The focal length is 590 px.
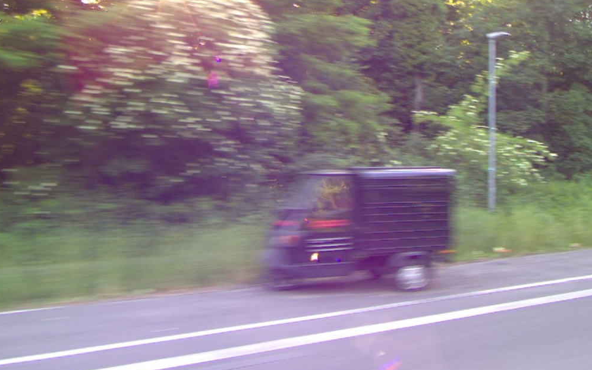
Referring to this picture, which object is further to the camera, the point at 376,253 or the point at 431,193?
the point at 376,253

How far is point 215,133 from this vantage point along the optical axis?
1189 cm

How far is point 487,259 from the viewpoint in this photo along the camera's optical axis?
10.2 meters

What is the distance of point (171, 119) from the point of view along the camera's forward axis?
35.8 ft

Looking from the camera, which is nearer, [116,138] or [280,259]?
[280,259]

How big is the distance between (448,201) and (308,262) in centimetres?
200

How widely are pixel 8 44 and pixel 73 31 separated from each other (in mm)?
1073

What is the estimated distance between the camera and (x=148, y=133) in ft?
36.7

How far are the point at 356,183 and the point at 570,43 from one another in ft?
72.3

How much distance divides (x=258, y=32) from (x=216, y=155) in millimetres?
2836

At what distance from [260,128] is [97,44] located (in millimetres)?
4246

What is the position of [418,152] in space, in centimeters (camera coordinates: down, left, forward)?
(-128, -492, 2373)

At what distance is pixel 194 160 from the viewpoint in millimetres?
12707

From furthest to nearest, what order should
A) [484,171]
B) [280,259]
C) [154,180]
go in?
1. [484,171]
2. [154,180]
3. [280,259]

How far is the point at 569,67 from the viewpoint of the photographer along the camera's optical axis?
87.8 ft

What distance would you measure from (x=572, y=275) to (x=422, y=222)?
101 inches

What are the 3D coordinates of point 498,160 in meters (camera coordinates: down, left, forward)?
(-0.80, -6.57, 19.29)

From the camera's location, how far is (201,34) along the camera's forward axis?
35.4 feet

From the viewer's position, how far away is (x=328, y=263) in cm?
740

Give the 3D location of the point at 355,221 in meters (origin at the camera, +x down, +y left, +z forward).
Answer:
(0.46, -0.76, 7.69)

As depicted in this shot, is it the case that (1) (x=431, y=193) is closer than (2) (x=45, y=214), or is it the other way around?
(1) (x=431, y=193)

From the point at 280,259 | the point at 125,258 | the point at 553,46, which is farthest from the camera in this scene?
the point at 553,46

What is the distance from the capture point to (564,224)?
13279mm
